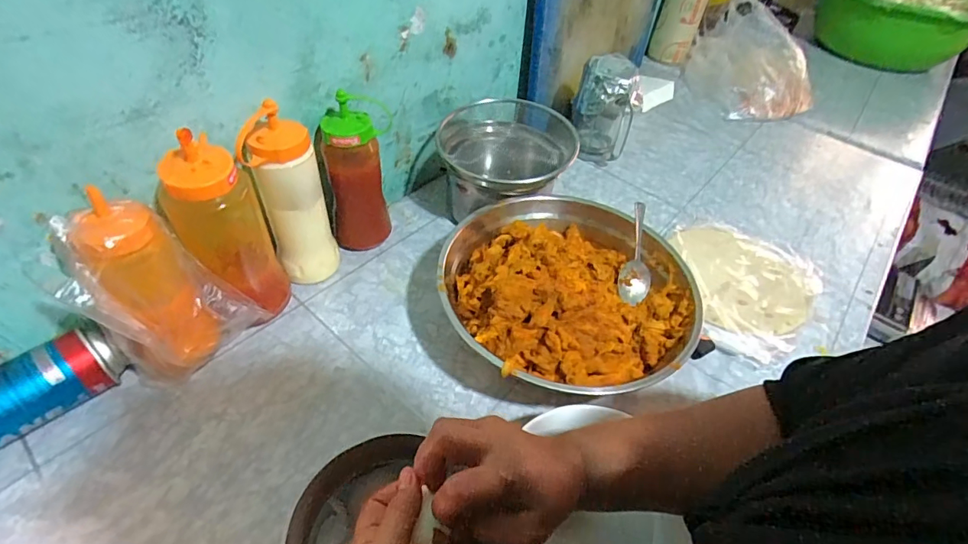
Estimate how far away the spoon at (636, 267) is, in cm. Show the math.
Edges: (645, 204), (622, 301)
Actual span across the view ≈ 12.3 cm
Span in the image = sqrt((645 - 622)^2 + (301 - 204)^2) = 100 px
Focal length ≈ 470 px
Distance = focal length * actual span / span in the image = 470 * 12.3 / 100 = 57.8 cm
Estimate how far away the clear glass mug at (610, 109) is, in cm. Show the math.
Edges: (620, 54), (588, 161)
Actual span across the view ≈ 19.4 cm
Span in the image = sqrt((620 - 588)^2 + (161 - 54)^2) = 112 px
Distance = focal length * actual span / span in the image = 470 * 19.4 / 112 = 81.4 cm
